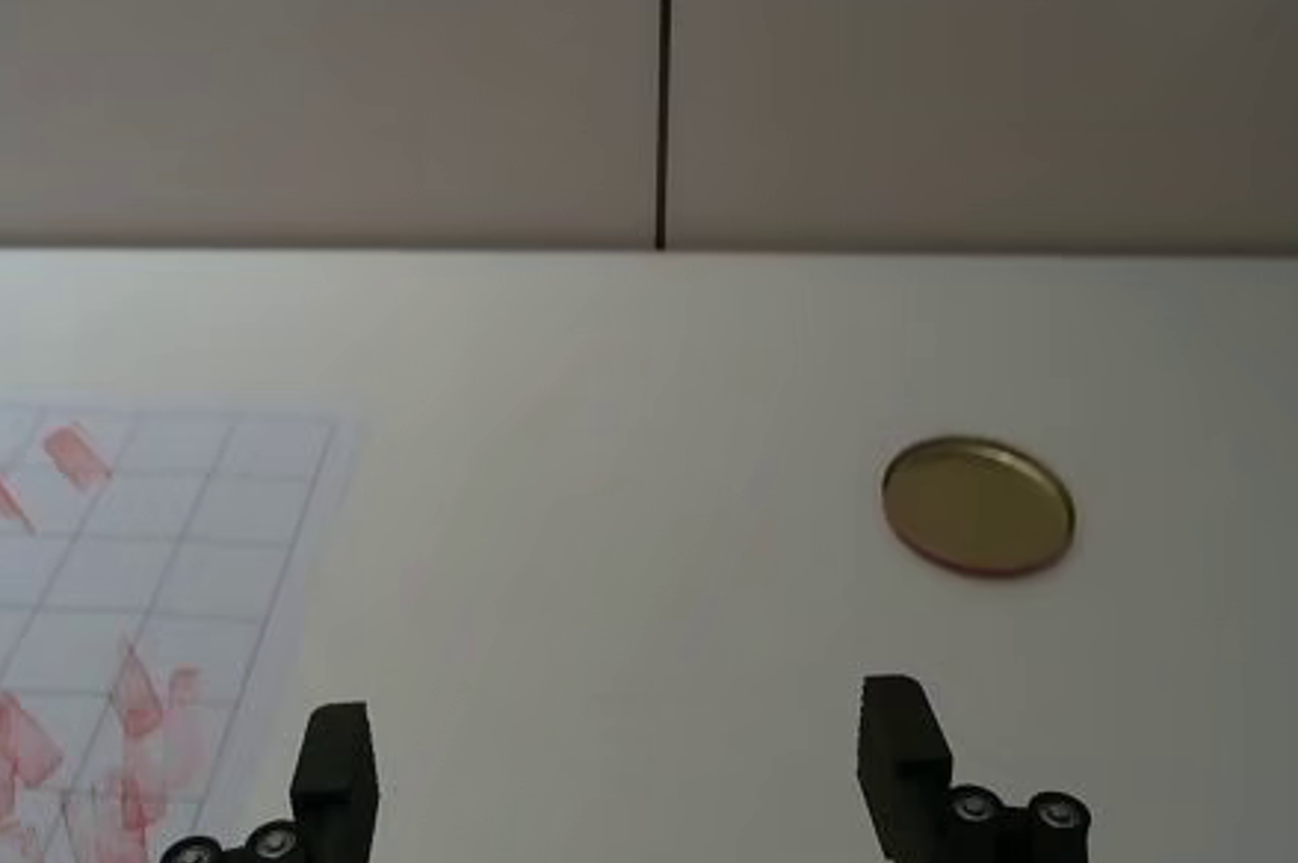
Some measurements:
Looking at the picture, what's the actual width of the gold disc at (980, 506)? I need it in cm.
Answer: 6.6 cm
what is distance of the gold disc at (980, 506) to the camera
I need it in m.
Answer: 0.401 m
